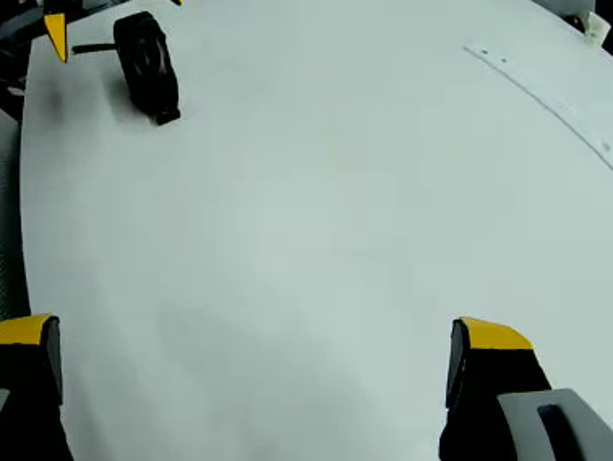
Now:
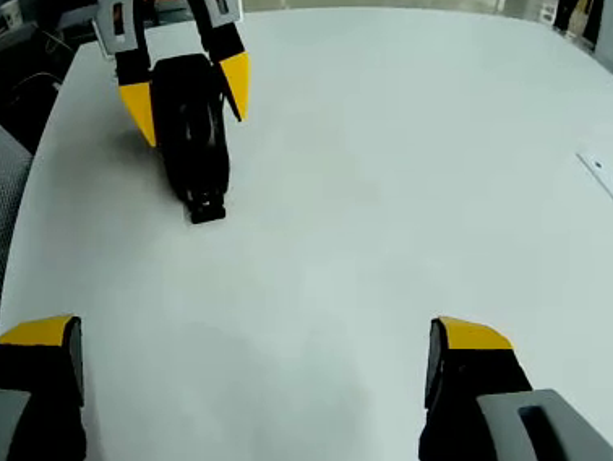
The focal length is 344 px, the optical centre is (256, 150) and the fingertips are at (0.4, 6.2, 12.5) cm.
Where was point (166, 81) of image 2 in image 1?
[123, 28]
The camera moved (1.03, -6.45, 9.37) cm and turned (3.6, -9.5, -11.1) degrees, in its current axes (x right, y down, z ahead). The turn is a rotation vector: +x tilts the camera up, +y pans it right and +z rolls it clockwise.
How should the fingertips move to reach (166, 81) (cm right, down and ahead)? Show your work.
In image 1: (123, 28)
Lens distortion: too large to triangulate
Depth ≈ 21.4 cm
Right of the camera ≈ -5.8 cm
Down from the camera ≈ -4.4 cm
Offset = (right, down, depth) − fingertips = (-5.8, -4.4, 21.4) − (0.4, 6.2, 12.5) = (-6.2, -10.6, 8.9) cm
If I closed now, would that point be between the fingertips? no
